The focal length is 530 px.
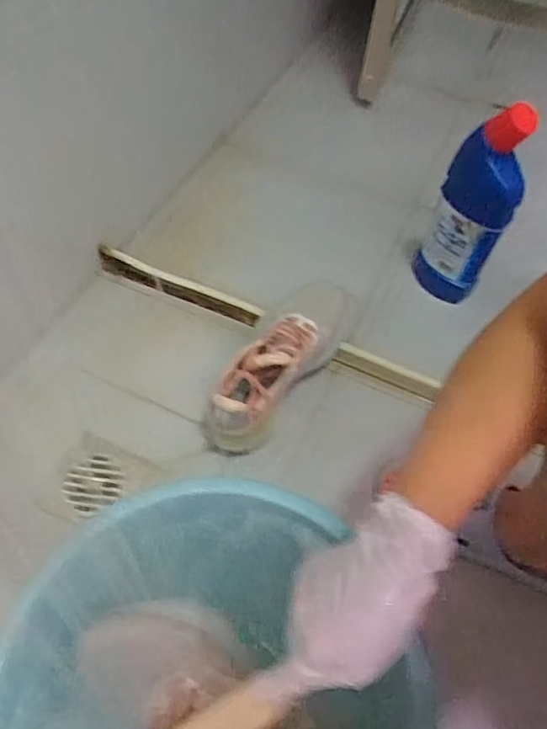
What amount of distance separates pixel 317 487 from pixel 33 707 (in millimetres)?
351

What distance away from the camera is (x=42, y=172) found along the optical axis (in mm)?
811

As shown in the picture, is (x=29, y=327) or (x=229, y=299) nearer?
(x=29, y=327)

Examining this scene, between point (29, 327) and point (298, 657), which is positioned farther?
point (29, 327)

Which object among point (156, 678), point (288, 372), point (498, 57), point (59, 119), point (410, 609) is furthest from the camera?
point (498, 57)

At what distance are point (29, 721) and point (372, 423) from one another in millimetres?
455

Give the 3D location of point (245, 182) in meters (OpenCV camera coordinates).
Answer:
(-0.048, -0.309, 0.899)

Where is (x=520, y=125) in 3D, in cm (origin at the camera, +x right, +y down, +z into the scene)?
(28.2, -27.4, 60.5)

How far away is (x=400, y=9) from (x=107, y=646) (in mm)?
1242

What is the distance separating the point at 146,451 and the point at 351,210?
578mm

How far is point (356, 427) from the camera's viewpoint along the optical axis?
26.38 inches

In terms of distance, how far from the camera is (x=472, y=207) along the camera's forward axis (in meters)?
0.671

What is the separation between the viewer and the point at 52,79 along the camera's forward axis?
26.12 inches

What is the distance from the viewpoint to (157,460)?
2.137 feet

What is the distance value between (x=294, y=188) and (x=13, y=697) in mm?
829

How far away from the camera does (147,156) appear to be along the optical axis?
0.798 meters

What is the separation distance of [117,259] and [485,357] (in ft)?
1.846

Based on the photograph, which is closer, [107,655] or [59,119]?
[107,655]

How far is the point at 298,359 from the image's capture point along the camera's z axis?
1.981 ft

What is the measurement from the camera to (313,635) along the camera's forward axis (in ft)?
1.153

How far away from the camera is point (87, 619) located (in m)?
0.448

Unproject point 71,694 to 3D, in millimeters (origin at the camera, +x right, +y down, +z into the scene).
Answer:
(-160, 262, 419)

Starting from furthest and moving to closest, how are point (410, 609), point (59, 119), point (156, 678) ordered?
point (59, 119)
point (156, 678)
point (410, 609)
